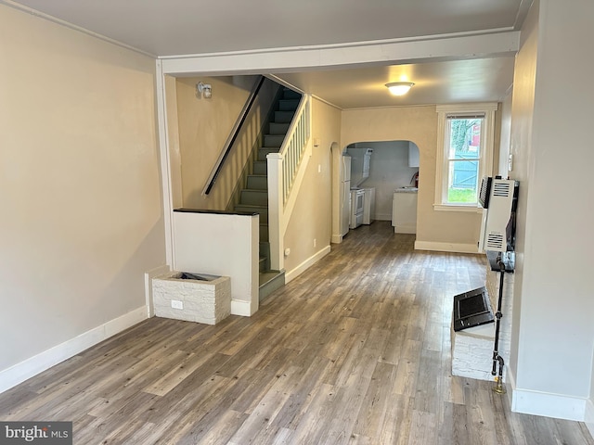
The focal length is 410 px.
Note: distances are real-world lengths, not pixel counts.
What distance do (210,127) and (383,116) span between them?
3.35 meters

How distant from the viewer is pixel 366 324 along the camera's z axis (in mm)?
3676

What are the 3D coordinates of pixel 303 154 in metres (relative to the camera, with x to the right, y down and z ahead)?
(0.08, -0.89, 5.32)

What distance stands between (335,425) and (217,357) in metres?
1.13

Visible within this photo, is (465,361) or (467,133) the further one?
(467,133)

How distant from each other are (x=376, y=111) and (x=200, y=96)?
346cm

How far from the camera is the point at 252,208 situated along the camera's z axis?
5.25m

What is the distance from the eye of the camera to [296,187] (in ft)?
16.7

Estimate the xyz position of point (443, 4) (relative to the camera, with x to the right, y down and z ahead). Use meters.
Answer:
(0.84, -1.26, 2.35)

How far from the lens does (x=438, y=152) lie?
662 centimetres

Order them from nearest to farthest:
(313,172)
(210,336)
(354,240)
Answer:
(210,336) → (313,172) → (354,240)

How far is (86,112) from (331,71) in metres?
2.31

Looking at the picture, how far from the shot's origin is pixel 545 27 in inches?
81.0

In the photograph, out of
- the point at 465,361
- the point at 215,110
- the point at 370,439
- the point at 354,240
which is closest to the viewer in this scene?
the point at 370,439

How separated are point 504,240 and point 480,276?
298 centimetres

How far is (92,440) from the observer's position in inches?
82.6

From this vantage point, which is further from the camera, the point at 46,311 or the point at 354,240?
the point at 354,240

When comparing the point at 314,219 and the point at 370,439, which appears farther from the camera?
the point at 314,219

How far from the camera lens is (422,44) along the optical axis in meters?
2.99

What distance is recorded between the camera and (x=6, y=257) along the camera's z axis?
2.50 metres

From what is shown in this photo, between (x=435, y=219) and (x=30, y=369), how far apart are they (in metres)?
5.94

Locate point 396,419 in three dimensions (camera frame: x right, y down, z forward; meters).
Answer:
(0.56, 1.11, 2.29)

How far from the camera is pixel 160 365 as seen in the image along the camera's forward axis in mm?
2887
